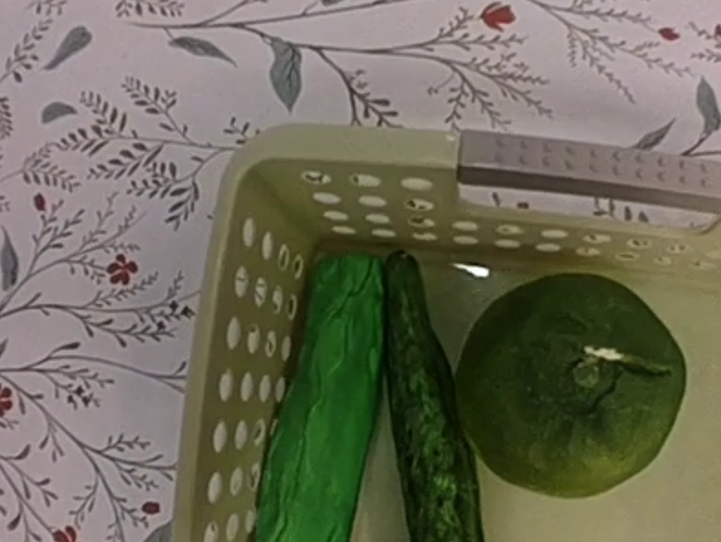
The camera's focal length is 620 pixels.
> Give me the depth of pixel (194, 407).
0.161 metres
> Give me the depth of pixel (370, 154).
0.167 metres
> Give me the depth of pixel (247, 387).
0.192 metres
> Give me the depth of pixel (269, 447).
0.207 metres
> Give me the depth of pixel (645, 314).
0.181 metres
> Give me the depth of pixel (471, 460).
0.204 metres
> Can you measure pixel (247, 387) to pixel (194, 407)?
0.033 metres
